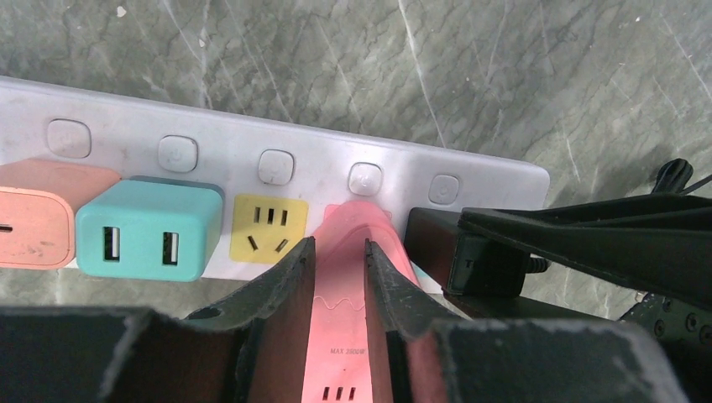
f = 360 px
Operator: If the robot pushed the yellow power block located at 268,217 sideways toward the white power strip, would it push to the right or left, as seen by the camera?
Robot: left
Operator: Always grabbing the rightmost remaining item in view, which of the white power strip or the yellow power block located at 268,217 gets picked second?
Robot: the white power strip
